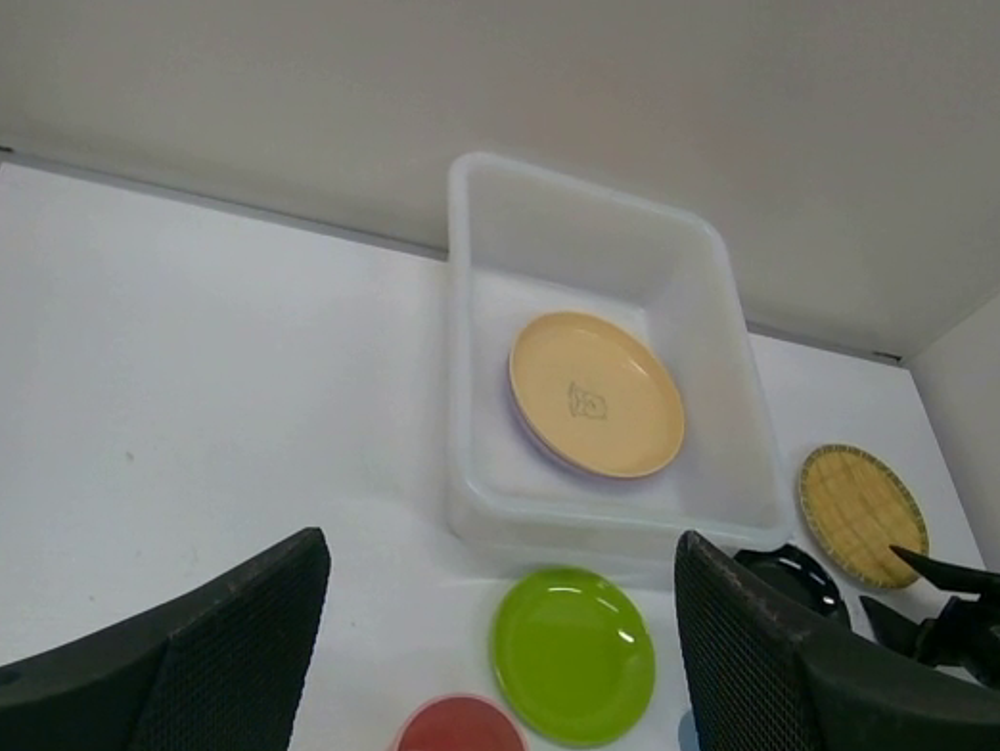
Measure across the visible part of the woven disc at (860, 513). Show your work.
Real span: about 17.8 cm
Edge pixels: (812, 453), (913, 580)
Apparent span = sqrt((913 - 812)^2 + (580 - 453)^2) = 162 px
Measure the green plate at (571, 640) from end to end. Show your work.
Real span: about 14.8 cm
Edge pixels: (572, 569), (572, 746)
Apparent span = 746 - 569 = 177 px
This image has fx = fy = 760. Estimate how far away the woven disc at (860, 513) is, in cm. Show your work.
Distance from the camera = focal length * real span / apparent span = 760 * 17.8 / 162 = 83.5 cm
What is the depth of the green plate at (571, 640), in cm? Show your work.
Distance from the camera = focal length * real span / apparent span = 760 * 14.8 / 177 = 63.5 cm
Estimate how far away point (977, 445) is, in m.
0.968
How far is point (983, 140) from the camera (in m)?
0.753
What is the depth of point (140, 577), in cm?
54.5
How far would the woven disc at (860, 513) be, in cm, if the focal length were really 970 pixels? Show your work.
Distance from the camera = focal length * real span / apparent span = 970 * 17.8 / 162 = 106.6 cm
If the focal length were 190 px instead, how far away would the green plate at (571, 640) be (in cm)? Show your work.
Distance from the camera = focal length * real span / apparent span = 190 * 14.8 / 177 = 15.9 cm
